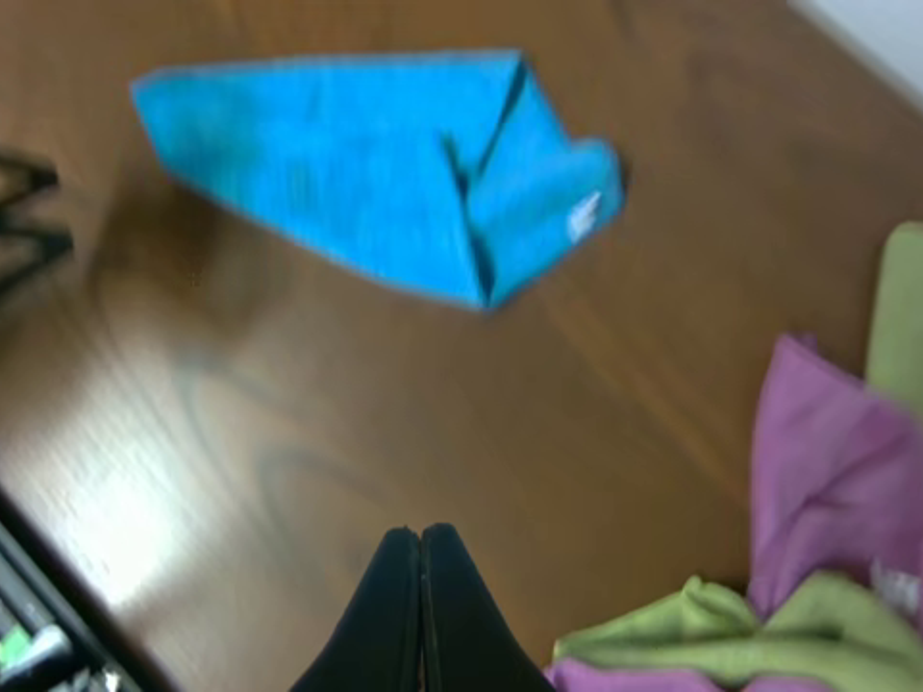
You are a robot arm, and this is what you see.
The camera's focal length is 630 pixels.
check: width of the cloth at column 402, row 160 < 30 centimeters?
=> Yep.
